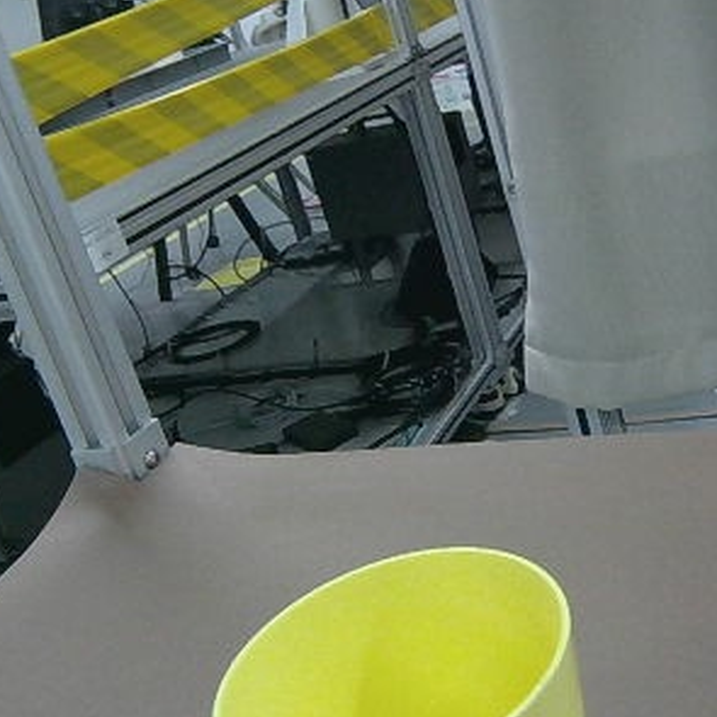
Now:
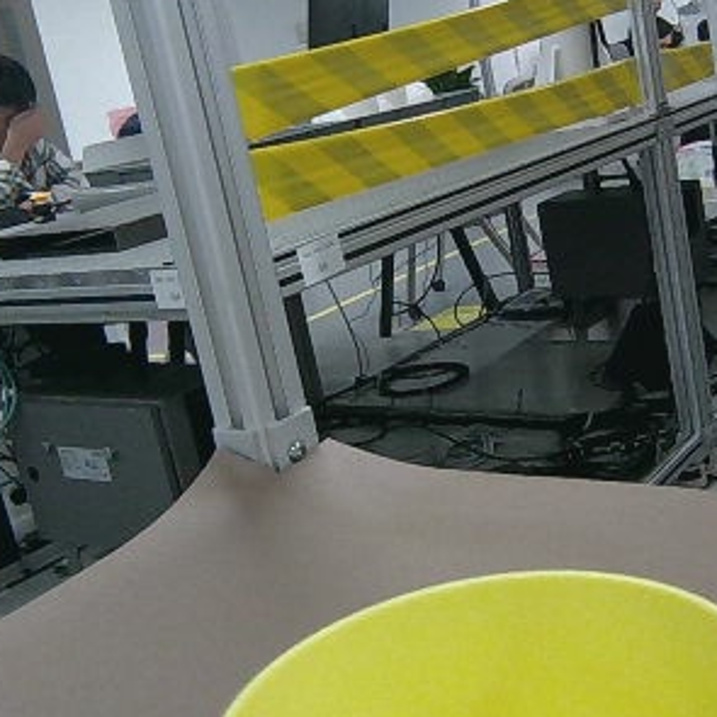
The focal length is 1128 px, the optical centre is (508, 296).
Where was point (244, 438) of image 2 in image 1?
[103, 455]
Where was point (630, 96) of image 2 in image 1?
[383, 41]
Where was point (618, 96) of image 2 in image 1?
[372, 43]
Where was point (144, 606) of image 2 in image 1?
[48, 620]
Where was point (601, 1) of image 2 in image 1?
out of view
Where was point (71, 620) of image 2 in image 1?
out of view
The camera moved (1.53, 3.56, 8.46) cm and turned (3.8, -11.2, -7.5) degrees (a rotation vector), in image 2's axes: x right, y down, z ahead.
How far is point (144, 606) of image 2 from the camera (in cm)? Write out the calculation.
Same point in image 1: (48, 620)
Lens distortion: small
Corrected for the turn = (48, 620) rotated by (-3.8, 11.2, 7.5) degrees = (242, 633)
Disparity in x = 242 - 144 = 98 px
Pixels from centre = 242 - 508 = -266 px
Depth = (focal length × move right - pixels from centre × move ahead) / disparity = (1128 × 1.53 - (-266) × 8.46) / 98 = (1725.84 - (-2250.36)) / 98 = 3976.2 / 98 = 40.6 cm
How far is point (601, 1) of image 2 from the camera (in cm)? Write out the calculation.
Same point in image 1: out of view, so can't triangulate
Depth by eye ≈ 215.0 cm
